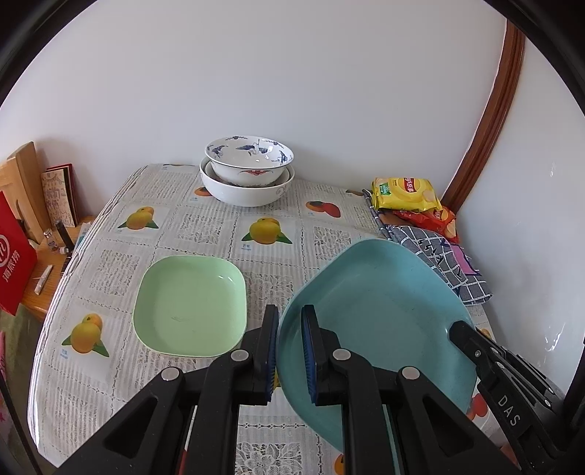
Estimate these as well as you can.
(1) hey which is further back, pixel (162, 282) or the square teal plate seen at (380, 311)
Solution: Pixel (162, 282).
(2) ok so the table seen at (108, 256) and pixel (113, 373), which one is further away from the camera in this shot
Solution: The table seen at (108, 256).
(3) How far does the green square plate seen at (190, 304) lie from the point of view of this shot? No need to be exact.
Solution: 27 centimeters.
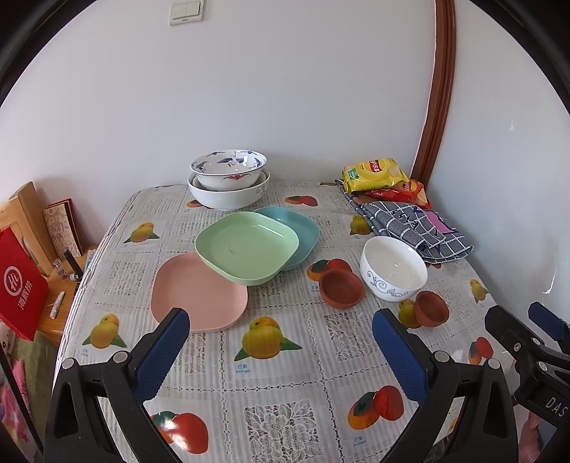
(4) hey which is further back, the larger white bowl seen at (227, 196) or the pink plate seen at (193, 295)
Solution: The larger white bowl.
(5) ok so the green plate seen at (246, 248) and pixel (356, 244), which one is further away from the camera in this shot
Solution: Pixel (356, 244).
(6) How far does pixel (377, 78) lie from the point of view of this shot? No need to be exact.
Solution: 47 centimeters.
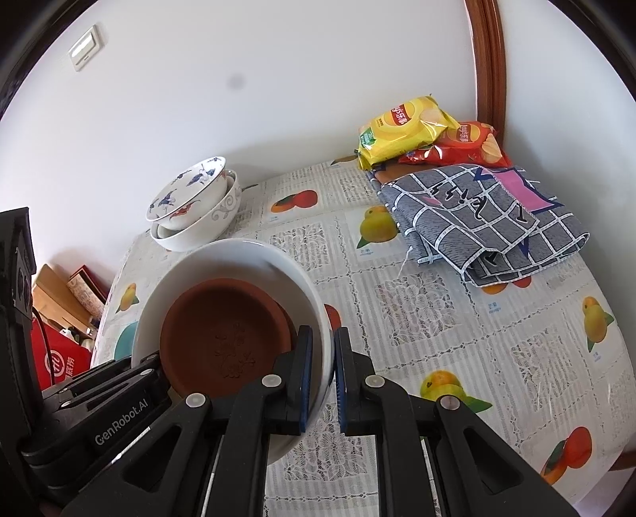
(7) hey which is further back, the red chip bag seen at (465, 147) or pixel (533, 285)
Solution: The red chip bag seen at (465, 147).
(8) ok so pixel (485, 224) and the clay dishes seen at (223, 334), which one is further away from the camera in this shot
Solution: Pixel (485, 224).
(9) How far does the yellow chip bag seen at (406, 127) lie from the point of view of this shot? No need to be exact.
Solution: 33 centimeters.
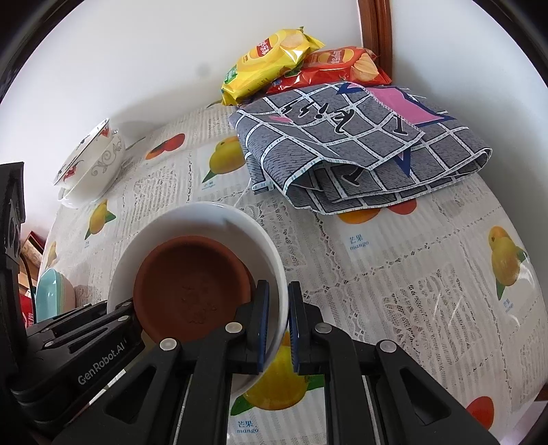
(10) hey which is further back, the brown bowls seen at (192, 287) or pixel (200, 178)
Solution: Pixel (200, 178).
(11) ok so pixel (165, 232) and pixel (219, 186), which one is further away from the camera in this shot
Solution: Pixel (219, 186).
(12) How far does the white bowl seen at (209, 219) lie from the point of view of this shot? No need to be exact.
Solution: 13 centimeters.
